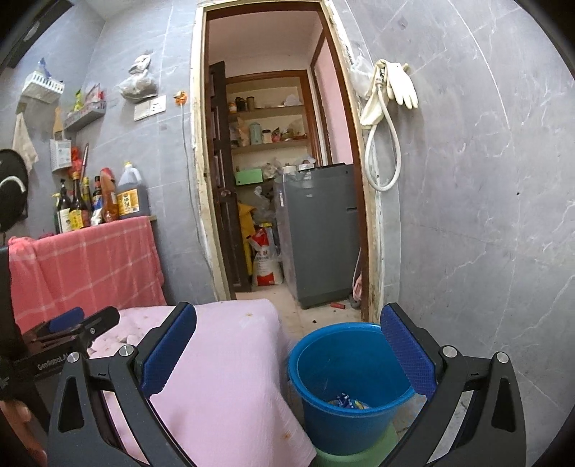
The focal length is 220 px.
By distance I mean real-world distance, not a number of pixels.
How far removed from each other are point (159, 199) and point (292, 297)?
112.9cm

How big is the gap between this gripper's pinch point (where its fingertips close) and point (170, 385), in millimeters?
247

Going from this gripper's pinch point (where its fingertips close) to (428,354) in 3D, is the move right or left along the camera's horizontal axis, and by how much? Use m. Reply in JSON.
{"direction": "right", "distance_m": 0.053}

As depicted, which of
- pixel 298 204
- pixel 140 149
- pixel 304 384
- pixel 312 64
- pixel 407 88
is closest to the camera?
pixel 304 384

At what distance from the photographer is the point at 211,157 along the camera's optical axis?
904 millimetres

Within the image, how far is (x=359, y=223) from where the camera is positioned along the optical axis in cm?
104.9

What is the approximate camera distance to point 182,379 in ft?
0.786

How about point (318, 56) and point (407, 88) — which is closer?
point (407, 88)

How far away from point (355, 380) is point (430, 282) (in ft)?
1.591

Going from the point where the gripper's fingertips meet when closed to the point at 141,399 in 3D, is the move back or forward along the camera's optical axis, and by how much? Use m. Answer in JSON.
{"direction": "back", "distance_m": 0.088}

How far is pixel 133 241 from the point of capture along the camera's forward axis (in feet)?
2.068

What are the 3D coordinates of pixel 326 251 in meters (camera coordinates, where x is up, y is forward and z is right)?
(-0.071, 1.313, 0.249)

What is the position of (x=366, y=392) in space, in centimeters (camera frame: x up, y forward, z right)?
(-42.1, 47.5, 22.5)

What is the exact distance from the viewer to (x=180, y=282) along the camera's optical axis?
0.887 meters

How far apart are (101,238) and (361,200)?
103.8cm

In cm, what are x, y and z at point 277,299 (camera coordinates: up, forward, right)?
(-43.4, 158.5, -5.7)

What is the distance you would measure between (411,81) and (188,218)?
3.379ft

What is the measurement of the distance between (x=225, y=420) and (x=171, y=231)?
32.35 inches

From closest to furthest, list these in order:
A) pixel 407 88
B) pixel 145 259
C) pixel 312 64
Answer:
pixel 407 88 < pixel 145 259 < pixel 312 64

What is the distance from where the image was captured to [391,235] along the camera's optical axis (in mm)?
921

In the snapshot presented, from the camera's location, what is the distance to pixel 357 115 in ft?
2.762

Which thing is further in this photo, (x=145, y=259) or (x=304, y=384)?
(x=145, y=259)

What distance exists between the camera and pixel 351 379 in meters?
0.496

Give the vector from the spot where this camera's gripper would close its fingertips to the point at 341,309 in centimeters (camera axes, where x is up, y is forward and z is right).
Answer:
(-40.0, 117.1, 35.1)

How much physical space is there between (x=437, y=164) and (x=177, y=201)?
995mm

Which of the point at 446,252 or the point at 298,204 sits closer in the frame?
the point at 446,252

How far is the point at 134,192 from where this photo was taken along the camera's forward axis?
0.724m
